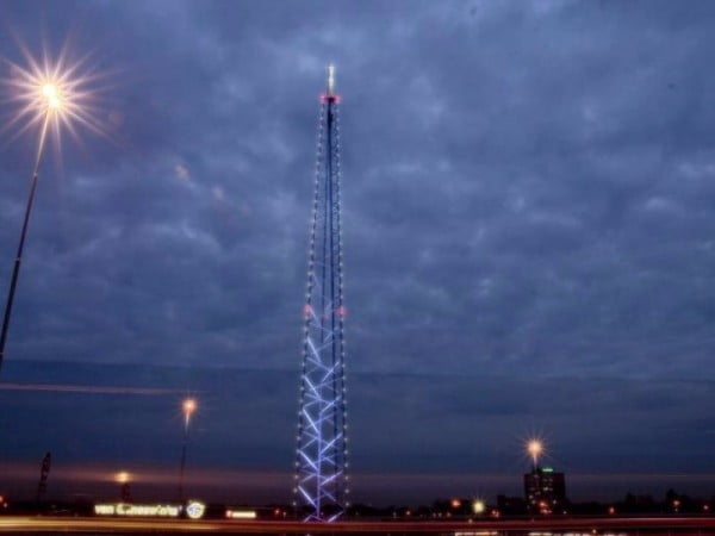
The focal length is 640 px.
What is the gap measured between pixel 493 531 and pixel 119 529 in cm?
1821

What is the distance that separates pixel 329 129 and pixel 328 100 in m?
2.68

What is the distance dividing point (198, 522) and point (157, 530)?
57.0 ft

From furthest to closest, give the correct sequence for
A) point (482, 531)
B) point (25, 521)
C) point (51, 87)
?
point (25, 521) > point (482, 531) > point (51, 87)

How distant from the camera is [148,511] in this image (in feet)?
237

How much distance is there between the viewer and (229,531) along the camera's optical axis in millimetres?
30609

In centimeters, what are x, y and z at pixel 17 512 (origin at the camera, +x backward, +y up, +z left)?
(-7712, -2930, 4070)

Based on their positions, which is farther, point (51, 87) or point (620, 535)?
point (620, 535)

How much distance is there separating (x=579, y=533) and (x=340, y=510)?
22.3 metres

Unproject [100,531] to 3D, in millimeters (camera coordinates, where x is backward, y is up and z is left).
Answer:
(-28906, -11836, 11515)

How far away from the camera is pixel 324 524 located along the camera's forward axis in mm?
27562

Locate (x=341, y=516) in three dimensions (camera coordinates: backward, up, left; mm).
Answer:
(-58125, -22403, 1451)

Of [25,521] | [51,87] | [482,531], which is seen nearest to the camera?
[51,87]

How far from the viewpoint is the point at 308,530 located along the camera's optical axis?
2597cm

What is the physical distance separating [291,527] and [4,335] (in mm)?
14364

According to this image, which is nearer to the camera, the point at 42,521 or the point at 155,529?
the point at 155,529

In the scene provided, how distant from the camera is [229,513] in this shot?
7619 cm

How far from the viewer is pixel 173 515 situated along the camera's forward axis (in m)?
73.4

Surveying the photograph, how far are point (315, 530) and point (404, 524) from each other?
8.46 meters

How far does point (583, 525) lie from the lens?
4519 centimetres

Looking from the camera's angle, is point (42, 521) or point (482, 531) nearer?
point (482, 531)

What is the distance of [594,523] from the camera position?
48781 mm

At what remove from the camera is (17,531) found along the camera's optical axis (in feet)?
92.5
